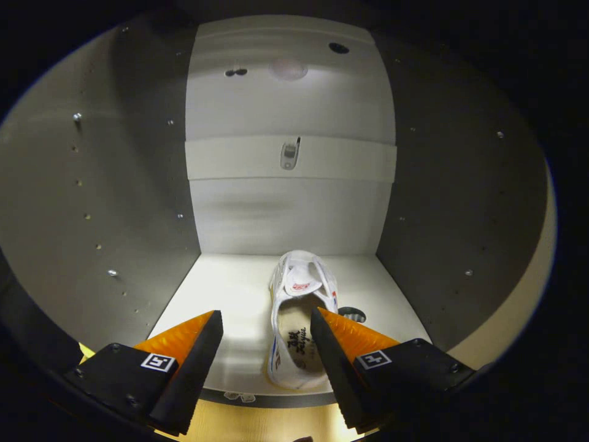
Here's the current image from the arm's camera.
[request] what is distance of the bottom shelf at (226, 294) to the camera
[1] 81.9 cm [2] 24.4 cm [3] 44.8 cm
[reply] 2
[request] what is distance of the small metal fitting at (289, 155) to the camera
[1] 10.9 cm [2] 27.5 cm [3] 43.6 cm [4] 17.3 cm
[reply] 2
[request] what is distance of the white rail at (239, 158) to the camera
[1] 26.9 cm [2] 18.9 cm [3] 54.6 cm [4] 38.4 cm
[reply] 1
[request] what is distance of the open shoe cabinet at (263, 202) to the camera
[1] 16.5 cm [2] 56.2 cm [3] 30.4 cm
[reply] 3
[request] what is distance of the spot at pixel (267, 325) to the camera
[1] 20.3 cm [2] 44.0 cm
[reply] 1
[request] what is distance of the spot at pixel (230, 139) to the camera
[1] 15.5 cm [2] 25.6 cm
[reply] 2
[request] Can you tell if the spot at pixel (254, 361) is closer to the camera than the spot at pixel (177, 235)?
[1] No [2] Yes
[reply] 2
[request] Which is nearer to us in this shot, the spot at pixel (227, 139) or the spot at pixel (121, 116)?
[1] the spot at pixel (121, 116) [2] the spot at pixel (227, 139)
[reply] 1
